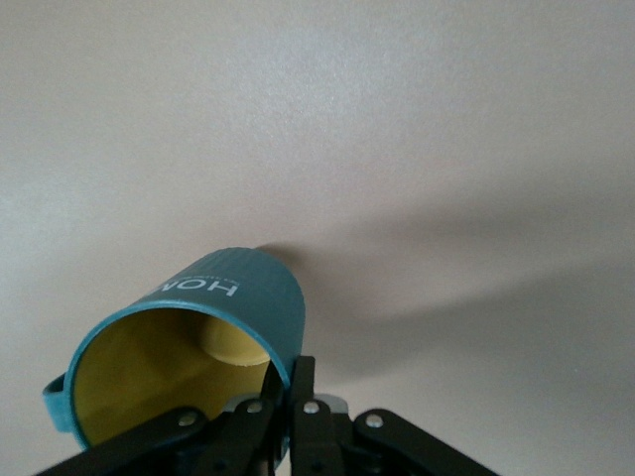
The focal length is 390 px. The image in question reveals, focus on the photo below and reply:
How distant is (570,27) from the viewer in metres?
0.19

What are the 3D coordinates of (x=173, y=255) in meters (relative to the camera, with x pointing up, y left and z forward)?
(-0.011, 0.104, 0.270)

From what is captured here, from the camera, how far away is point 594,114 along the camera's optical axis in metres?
0.20

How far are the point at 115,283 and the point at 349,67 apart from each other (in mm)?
226

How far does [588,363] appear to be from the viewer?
228mm

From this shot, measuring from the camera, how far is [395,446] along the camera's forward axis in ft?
0.32

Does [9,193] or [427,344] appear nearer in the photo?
[427,344]

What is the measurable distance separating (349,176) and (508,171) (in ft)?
0.29

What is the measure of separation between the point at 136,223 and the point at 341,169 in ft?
0.50

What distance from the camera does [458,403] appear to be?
0.25 metres

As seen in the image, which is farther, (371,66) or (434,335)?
(434,335)

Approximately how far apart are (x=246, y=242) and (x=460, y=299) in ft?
0.47

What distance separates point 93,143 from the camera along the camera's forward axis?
26.3cm

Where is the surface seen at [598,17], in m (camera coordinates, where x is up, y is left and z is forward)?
(0.110, -0.138, 0.189)

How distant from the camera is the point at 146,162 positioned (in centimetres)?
25.8

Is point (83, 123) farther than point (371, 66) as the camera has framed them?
Yes

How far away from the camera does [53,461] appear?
348 mm
